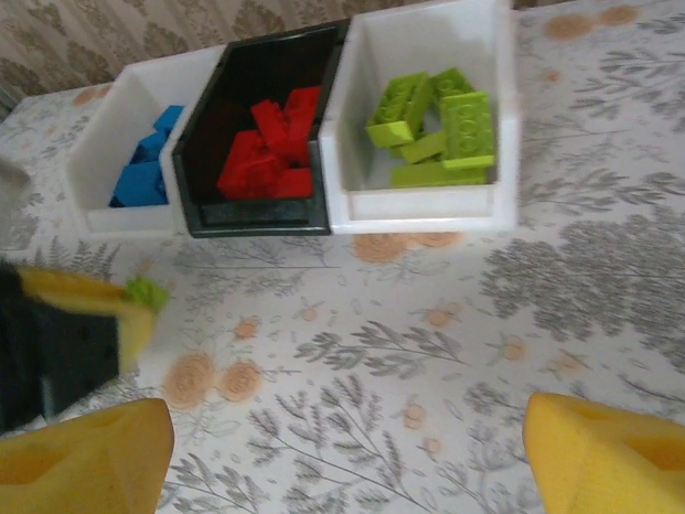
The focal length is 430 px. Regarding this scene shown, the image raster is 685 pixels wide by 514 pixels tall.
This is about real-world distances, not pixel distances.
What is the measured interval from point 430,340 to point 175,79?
353 mm

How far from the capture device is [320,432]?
0.845 ft

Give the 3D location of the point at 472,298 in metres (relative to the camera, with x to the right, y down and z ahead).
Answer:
(0.083, 0.026, 0.274)

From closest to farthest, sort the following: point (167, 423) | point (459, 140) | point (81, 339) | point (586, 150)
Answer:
point (167, 423)
point (81, 339)
point (459, 140)
point (586, 150)

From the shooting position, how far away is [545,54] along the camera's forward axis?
1.224ft

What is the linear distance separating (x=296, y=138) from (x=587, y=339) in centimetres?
25.7

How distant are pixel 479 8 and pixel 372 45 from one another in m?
0.086

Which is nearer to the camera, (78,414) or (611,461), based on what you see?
(611,461)

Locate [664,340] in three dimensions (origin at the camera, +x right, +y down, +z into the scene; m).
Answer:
(0.173, 0.045, 0.229)

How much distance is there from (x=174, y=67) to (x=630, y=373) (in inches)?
17.30

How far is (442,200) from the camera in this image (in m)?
0.270

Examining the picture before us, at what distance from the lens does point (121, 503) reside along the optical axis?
75mm

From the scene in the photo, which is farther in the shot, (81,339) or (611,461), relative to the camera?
(81,339)

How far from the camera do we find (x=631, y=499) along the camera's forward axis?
0.202ft

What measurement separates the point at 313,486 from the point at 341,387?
0.057 meters

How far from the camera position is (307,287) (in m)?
0.317

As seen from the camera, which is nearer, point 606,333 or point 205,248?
point 606,333

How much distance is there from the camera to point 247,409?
0.917 ft

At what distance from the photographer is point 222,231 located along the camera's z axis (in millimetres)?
330

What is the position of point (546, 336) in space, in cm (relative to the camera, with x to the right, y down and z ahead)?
(11.8, 4.6, 24.8)

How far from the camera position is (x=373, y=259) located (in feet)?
1.025

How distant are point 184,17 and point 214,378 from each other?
1.460 ft

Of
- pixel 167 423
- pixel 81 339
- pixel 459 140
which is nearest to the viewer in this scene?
pixel 167 423
